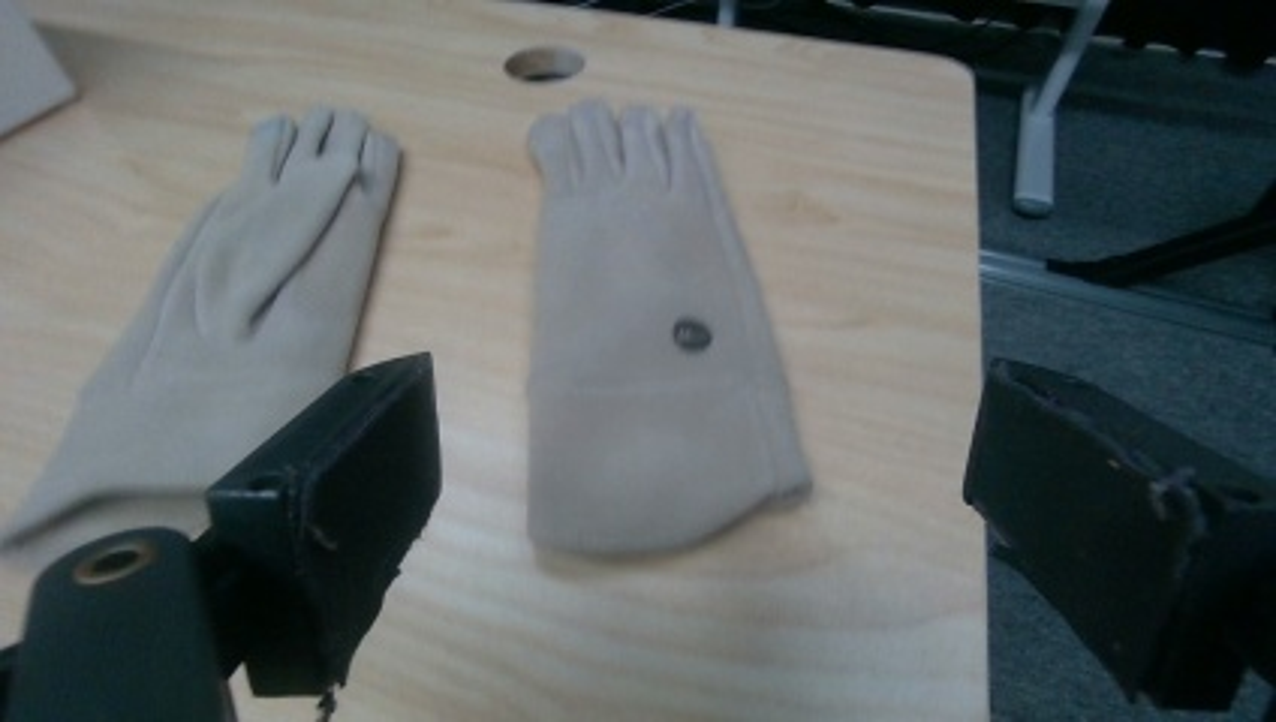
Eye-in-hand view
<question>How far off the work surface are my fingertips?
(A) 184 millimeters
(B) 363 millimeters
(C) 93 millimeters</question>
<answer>(C)</answer>
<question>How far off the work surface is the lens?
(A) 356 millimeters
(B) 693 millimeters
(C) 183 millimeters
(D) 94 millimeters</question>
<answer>(C)</answer>
